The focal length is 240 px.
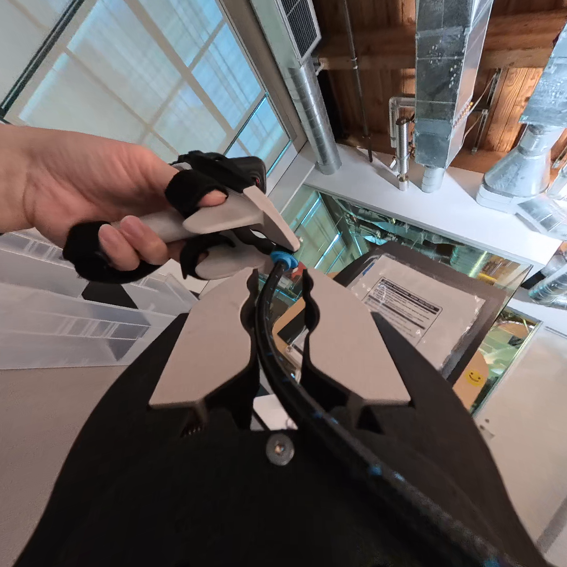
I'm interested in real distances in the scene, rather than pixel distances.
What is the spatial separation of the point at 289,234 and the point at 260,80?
3580mm

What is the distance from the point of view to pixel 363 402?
0.063m

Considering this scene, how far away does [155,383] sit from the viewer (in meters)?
0.068

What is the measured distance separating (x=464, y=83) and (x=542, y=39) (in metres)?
0.449

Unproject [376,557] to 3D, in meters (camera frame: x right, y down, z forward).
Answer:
(0.015, 0.043, 0.037)

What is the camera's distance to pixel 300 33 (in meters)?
1.989

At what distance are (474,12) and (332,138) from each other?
72.94 inches

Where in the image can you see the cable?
(264, 313)

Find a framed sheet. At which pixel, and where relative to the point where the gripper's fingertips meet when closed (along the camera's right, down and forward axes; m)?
(414, 316), offset (0.251, 0.069, 0.308)

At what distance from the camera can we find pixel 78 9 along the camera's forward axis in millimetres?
1729

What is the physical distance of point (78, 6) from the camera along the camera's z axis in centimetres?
172.1

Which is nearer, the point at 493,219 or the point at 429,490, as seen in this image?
the point at 429,490

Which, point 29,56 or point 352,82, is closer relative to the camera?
point 29,56

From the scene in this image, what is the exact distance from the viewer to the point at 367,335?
83 mm

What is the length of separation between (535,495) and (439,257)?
3133 mm

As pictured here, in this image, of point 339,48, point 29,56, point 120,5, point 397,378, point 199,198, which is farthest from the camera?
point 339,48

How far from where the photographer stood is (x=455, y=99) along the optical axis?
1720 millimetres

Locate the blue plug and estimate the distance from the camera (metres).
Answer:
(284, 256), 0.153 metres

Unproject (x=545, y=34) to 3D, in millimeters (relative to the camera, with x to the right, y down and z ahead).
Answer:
(1686, -1602, 1530)

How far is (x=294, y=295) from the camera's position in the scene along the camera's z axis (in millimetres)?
4567
